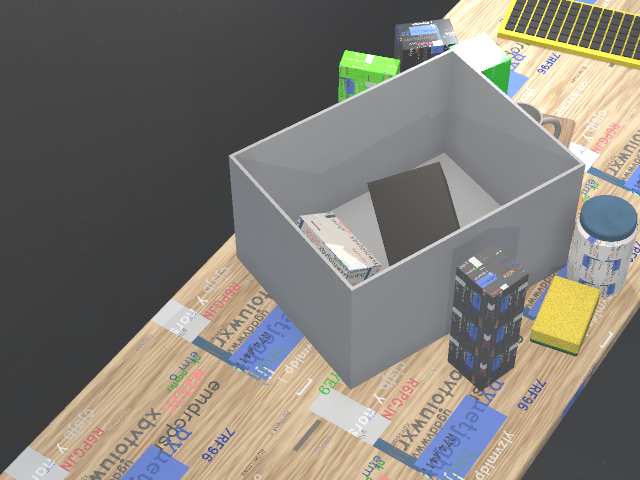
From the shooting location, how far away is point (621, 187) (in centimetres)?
226.1

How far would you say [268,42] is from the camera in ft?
8.48

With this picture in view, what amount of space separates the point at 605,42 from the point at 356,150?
1.874ft

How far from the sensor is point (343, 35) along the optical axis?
283.6cm

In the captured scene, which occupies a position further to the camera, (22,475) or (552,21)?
(552,21)

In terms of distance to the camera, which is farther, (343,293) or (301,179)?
(301,179)

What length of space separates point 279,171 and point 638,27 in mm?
787

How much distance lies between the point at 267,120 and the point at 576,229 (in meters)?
0.84

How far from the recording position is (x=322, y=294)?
1933 mm

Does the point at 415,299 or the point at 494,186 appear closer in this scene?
the point at 415,299

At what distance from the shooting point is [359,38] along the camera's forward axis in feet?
9.53

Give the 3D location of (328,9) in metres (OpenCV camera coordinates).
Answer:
(0.016, -0.442, 2.732)

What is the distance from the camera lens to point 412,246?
6.693 feet

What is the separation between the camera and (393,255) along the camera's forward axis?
204.2 centimetres

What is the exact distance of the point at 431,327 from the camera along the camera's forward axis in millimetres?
2026

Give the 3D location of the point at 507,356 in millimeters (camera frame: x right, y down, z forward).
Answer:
(262, 163, 1989)

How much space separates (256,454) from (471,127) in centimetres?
62.4
